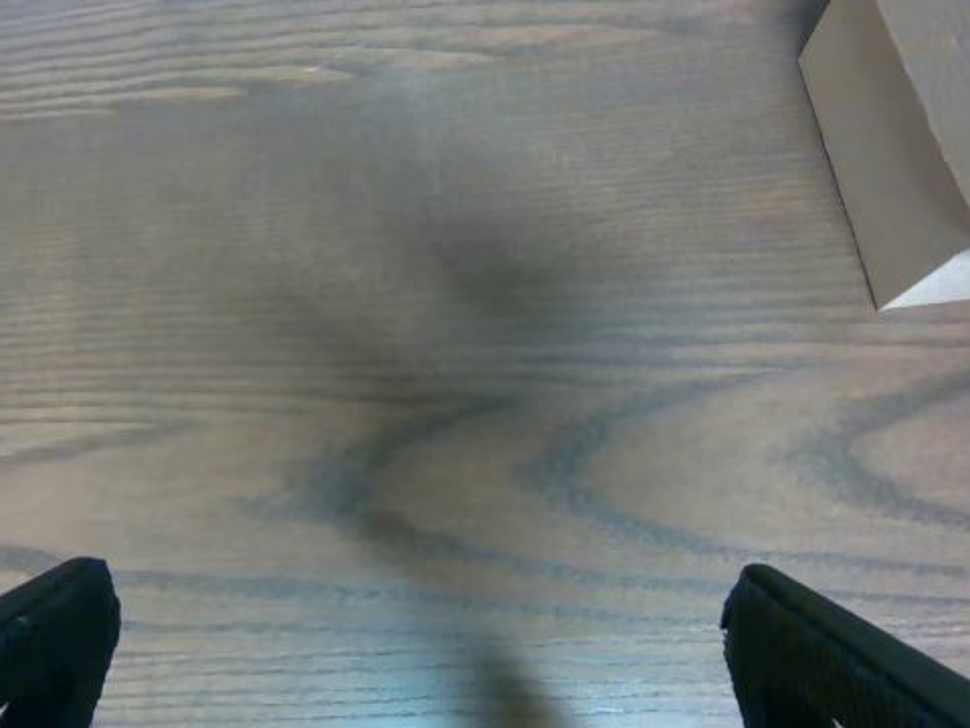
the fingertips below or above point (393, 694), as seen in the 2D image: above
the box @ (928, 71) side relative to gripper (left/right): right
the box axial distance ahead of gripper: 17.7 cm
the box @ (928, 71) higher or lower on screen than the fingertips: higher
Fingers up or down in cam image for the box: up
